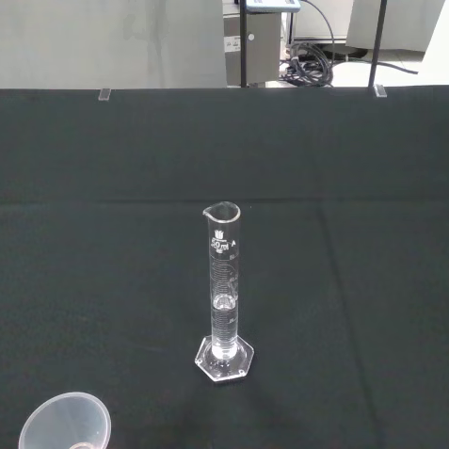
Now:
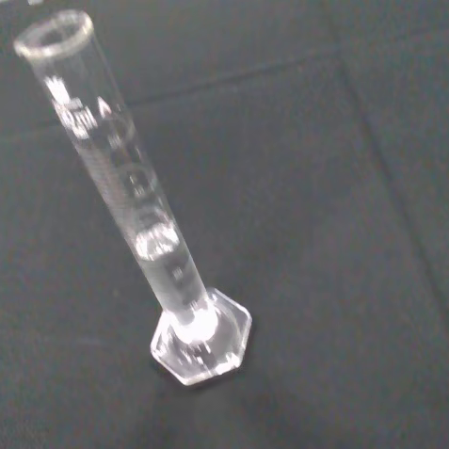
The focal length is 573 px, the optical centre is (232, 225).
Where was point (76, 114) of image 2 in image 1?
[222, 244]
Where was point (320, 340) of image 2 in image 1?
[291, 371]
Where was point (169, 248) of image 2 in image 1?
[232, 306]
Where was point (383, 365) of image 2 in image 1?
[323, 390]
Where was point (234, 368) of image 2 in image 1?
[242, 377]
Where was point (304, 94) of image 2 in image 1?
[297, 218]
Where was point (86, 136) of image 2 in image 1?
[221, 252]
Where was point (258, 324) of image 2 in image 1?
[257, 356]
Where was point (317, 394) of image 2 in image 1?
[287, 399]
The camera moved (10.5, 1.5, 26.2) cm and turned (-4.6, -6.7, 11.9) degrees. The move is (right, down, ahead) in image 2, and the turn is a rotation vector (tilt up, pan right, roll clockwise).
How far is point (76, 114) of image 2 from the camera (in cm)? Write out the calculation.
Match in image 1: (222, 244)
Lens distortion: small
Without the rotation = (222, 244) rotated by (4.6, 6.7, -11.9) degrees = (288, 193)
Parallax in x = 288 - 76 = 212 px
Pixels from centre = 288 - 232 = 56 px
Depth = (focal length · move right - pixels from centre · move ahead) / parallax = (573 · 10.5 - 56 · 26.2) / 212 = (6016.5 - 1467.2) / 212 = 4549.3 / 212 = 21.5 cm
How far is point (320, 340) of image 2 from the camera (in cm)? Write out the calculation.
Match in image 1: (291, 371)
Lens distortion: small
Without the rotation = (291, 371) rotated by (4.6, 6.7, -11.9) degrees = (382, 304)
Parallax in x = 382 - 320 = 62 px
Pixels from centre = 382 - 232 = 150 px
Depth = (focal length · move right - pixels from centre · move ahead) / parallax = (573 · 10.5 - 150 · 26.2) / 62 = (6016.5 - 3930) / 62 = 2086.5 / 62 = 33.7 cm
